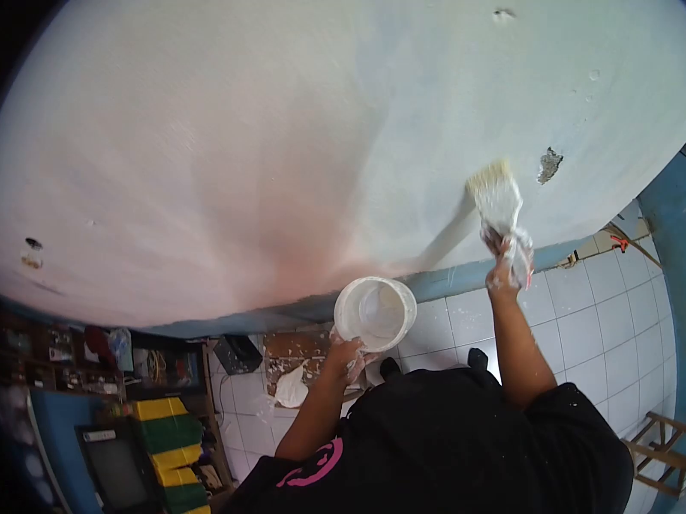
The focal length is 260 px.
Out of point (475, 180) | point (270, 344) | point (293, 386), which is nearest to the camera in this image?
point (475, 180)

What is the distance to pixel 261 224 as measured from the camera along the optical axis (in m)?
0.399

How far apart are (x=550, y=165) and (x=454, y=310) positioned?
3.483 ft

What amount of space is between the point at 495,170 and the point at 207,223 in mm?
424

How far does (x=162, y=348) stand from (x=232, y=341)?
525 mm

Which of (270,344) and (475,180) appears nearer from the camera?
(475,180)

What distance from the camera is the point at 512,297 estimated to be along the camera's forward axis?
0.337 meters

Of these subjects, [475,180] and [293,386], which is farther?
[293,386]

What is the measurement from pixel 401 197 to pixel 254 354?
1.461 metres

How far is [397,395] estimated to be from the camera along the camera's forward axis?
3.863 feet

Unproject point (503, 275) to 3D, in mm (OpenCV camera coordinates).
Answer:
(219, 24, 315)

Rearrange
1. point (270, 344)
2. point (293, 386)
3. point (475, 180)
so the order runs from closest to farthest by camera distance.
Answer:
point (475, 180) → point (293, 386) → point (270, 344)

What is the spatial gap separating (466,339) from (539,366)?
37.91 inches

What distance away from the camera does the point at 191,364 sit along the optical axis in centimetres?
152.1

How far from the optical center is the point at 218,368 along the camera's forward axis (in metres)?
1.702

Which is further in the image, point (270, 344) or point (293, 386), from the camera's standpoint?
point (270, 344)

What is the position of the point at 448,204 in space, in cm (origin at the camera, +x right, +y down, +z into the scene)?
(17.4, -9.0, 41.1)

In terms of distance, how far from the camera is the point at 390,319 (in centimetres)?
62.9

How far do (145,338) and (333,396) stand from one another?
153.8 cm

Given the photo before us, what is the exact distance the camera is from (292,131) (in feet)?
0.781

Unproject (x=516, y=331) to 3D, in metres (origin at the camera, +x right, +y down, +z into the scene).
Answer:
(0.262, 0.114, 0.326)

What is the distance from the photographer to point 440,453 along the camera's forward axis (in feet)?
3.858

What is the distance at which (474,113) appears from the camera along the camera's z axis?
22.6cm
